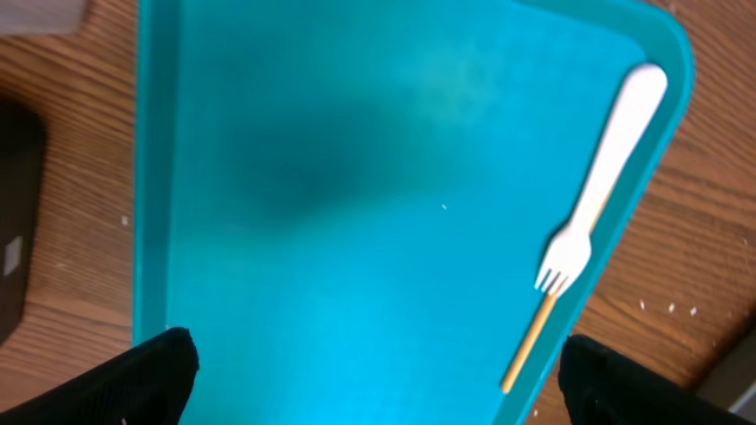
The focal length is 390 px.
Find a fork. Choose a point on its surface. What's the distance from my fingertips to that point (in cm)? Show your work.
Where the fingertips would meet: at (375, 349), depth: about 9.5 cm
Fork: at (644, 86), depth: about 22.1 cm
Ahead = object depth - fingertip depth = 22.1 - 9.5 = 12.6 cm
Right of the fingertips: about 15.5 cm
Down from the fingertips: about -10.7 cm
Total distance = sqrt(ahead^2 + right^2 + down^2) = sqrt(12.6^2 + 15.5^2 + (-10.7)^2) = 22.7 cm
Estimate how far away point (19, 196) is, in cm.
21.0
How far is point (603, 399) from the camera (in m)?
0.08
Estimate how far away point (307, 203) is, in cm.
24.4
